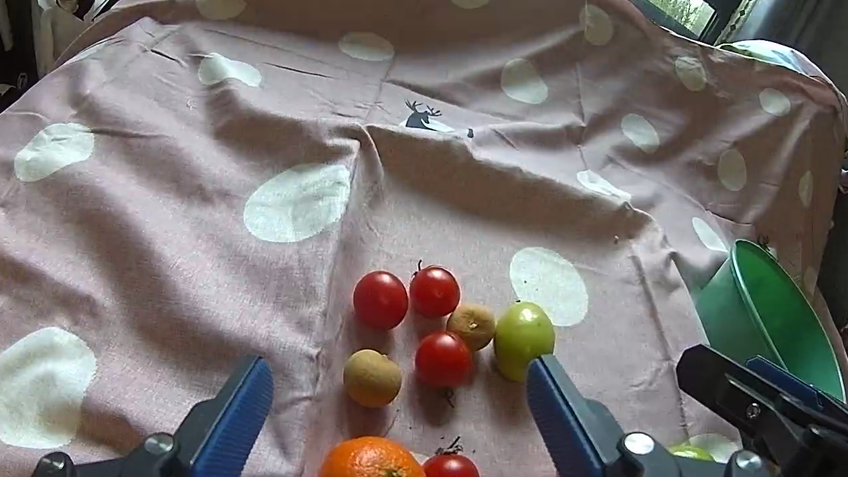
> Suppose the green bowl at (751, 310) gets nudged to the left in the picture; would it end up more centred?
yes
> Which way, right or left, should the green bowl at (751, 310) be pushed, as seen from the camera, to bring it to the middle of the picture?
left
